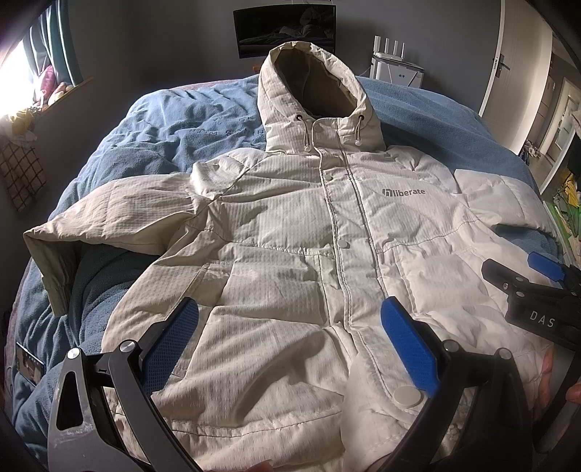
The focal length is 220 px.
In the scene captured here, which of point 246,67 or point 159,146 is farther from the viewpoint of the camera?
point 246,67

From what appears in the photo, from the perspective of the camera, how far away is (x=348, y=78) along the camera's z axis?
0.386m

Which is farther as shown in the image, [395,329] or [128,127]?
[128,127]

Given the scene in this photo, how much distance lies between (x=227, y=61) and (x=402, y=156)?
1.701 metres

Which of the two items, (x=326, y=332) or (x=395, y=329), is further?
(x=326, y=332)

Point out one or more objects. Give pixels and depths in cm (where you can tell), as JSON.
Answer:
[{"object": "door", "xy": [500, 65]}, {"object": "dark monitor", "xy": [285, 28]}, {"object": "rumpled blue blanket", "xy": [174, 127], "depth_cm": 54.5}, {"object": "cream hooded puffer jacket", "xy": [290, 236], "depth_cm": 31.8}, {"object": "bright window", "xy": [18, 80]}, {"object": "box", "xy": [395, 65], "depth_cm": 111.8}]

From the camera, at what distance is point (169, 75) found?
135.8 cm

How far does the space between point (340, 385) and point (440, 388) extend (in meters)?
0.117

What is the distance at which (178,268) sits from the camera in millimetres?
231

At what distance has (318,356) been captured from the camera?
6.36 inches

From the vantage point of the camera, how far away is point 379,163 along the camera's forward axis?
408mm

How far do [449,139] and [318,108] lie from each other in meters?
0.387

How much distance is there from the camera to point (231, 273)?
259 mm

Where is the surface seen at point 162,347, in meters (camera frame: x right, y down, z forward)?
(-0.051, 0.043, 0.070)

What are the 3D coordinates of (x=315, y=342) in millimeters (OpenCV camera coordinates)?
(21, 88, 174)

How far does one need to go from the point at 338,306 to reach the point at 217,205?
0.228 m

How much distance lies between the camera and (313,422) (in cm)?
10.7

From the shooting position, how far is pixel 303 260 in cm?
29.6
